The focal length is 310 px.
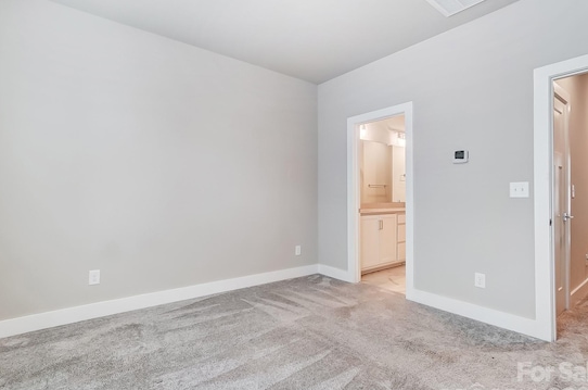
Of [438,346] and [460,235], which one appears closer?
[438,346]

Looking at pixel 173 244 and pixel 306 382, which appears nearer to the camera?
pixel 306 382

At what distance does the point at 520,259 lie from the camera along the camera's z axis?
102 inches

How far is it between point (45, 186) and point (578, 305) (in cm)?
501

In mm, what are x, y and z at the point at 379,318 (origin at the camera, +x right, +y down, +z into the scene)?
(753, 1103, 2802)

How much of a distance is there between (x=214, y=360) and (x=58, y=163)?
203 centimetres

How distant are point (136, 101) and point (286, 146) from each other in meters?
1.87

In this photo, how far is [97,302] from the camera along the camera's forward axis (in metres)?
2.71

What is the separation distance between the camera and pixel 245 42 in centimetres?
320

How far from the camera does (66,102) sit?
2558 millimetres

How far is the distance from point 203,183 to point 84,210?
44.9 inches

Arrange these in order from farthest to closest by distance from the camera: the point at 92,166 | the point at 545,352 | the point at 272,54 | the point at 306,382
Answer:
1. the point at 272,54
2. the point at 92,166
3. the point at 545,352
4. the point at 306,382

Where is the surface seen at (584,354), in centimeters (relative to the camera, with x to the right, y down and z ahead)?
(197, 109, 220)

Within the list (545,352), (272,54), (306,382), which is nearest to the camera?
(306,382)

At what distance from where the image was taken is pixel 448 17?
2779mm

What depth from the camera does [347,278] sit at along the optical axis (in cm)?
401

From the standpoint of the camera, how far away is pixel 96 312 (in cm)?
269

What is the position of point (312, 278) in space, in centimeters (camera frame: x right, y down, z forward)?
(24, 111, 412)

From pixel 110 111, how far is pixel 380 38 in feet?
8.77

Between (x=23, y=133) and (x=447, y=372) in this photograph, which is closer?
(x=447, y=372)

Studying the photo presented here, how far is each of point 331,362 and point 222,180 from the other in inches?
86.7

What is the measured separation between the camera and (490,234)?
9.03 feet

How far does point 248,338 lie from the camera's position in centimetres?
237
